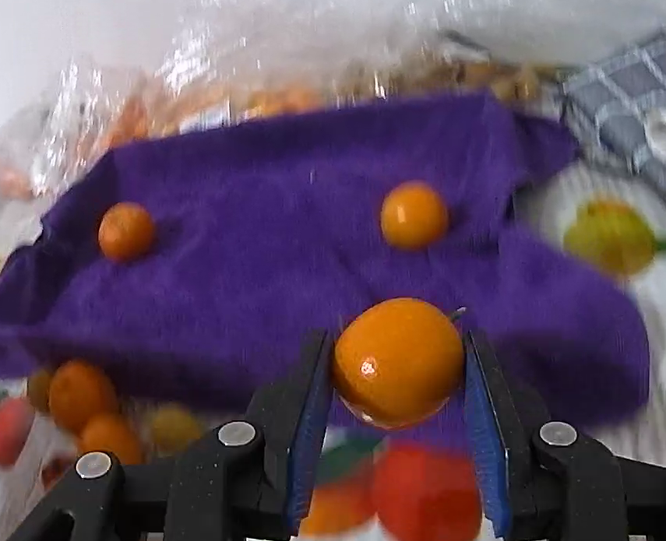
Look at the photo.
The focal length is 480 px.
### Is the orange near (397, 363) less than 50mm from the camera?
no

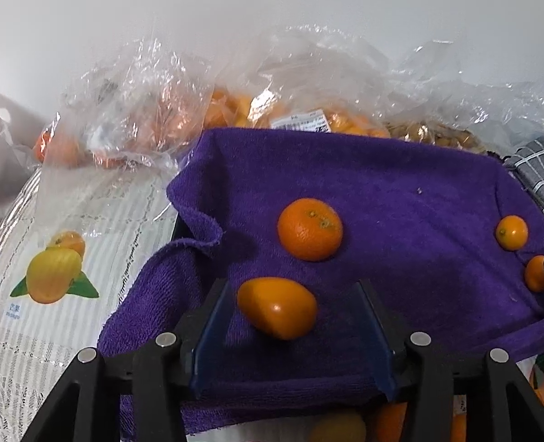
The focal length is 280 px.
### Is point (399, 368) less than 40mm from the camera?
no

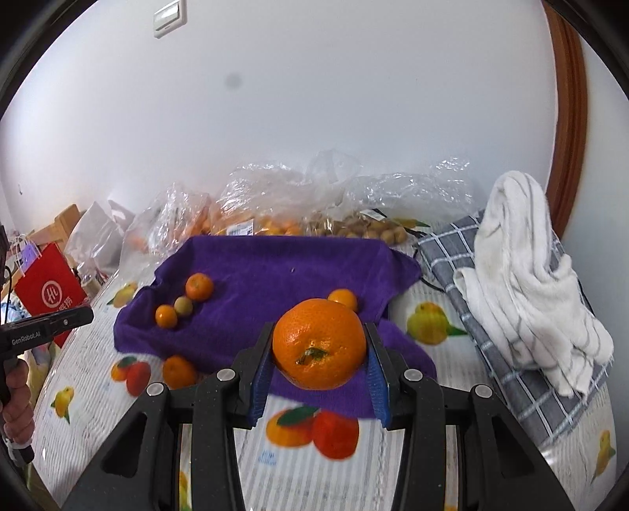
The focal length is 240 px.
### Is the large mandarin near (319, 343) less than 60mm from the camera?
no

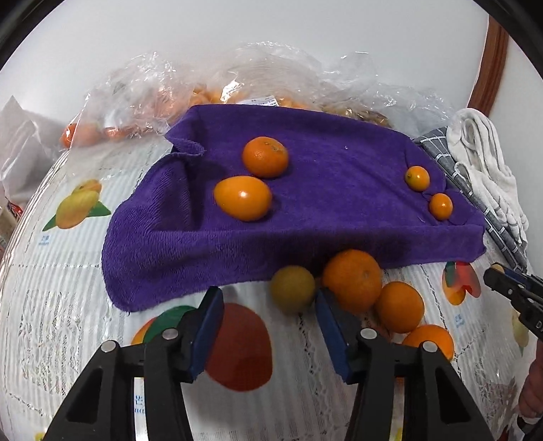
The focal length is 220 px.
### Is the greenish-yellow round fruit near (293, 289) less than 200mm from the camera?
yes

